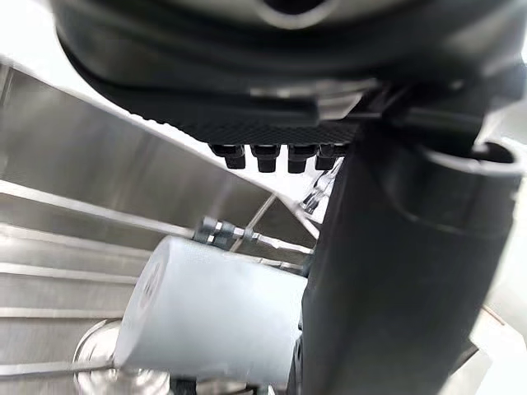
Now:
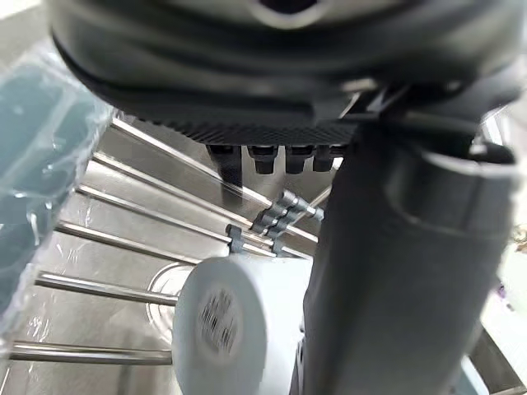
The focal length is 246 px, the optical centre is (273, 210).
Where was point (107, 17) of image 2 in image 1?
on the gripper
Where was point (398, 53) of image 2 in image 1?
on the gripper
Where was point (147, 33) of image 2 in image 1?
on the gripper
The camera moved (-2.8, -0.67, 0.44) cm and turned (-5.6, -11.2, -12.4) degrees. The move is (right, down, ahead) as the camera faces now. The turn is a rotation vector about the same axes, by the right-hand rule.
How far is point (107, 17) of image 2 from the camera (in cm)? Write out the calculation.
Same point in image 1: it moves with the camera, so can't triangulate
Depth by eye ≈ 4.3 cm
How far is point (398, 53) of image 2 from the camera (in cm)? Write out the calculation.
Same point in image 1: it moves with the camera, so can't triangulate
Depth by eye ≈ 4.5 cm
